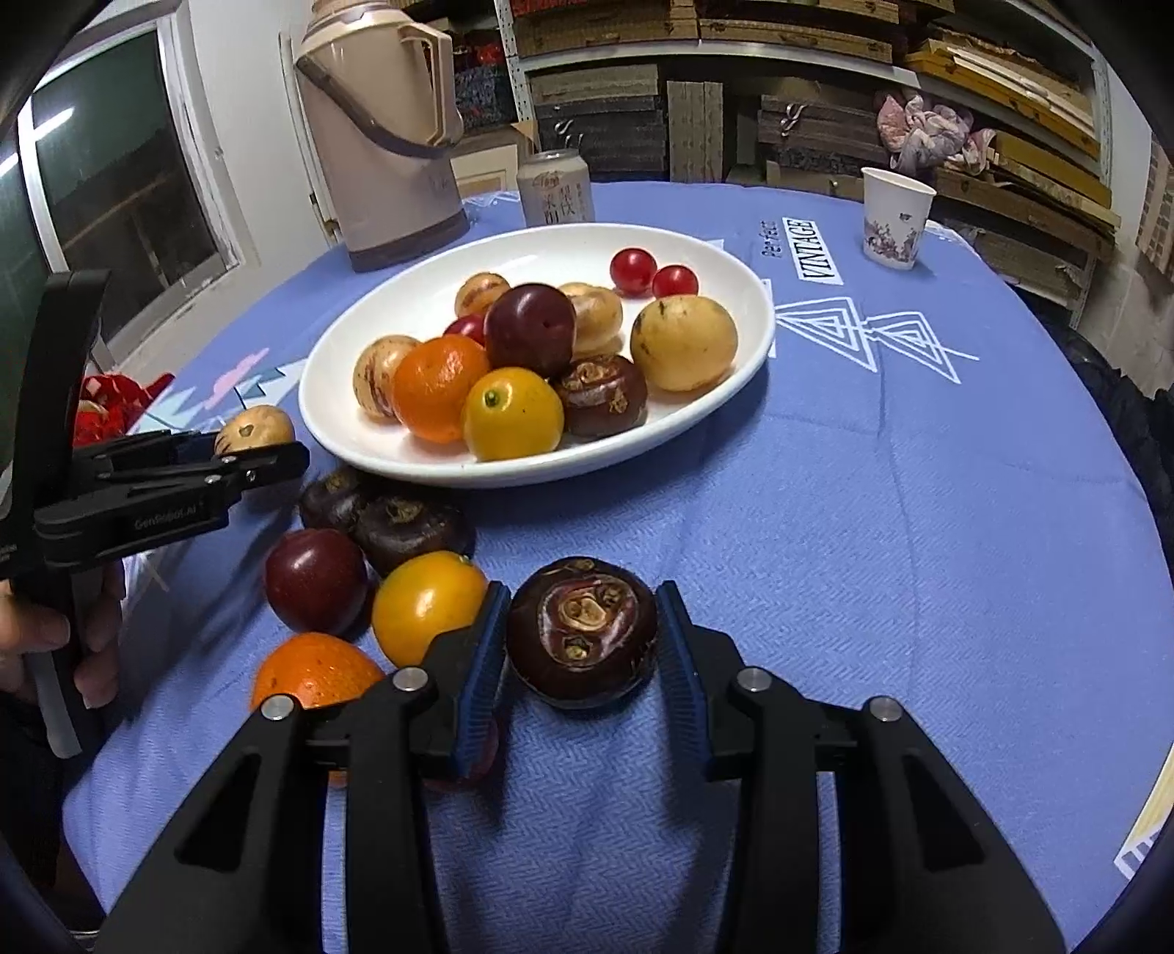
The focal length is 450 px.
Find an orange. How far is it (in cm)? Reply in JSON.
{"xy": [434, 379], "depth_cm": 16.6}
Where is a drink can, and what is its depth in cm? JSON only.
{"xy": [552, 180], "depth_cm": 31.8}
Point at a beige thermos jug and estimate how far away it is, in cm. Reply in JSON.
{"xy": [393, 190], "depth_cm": 38.0}
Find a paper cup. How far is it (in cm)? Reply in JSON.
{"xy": [899, 203], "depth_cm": 24.8}
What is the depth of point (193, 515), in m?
0.117
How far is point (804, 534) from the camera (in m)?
0.148
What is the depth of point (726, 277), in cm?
23.3
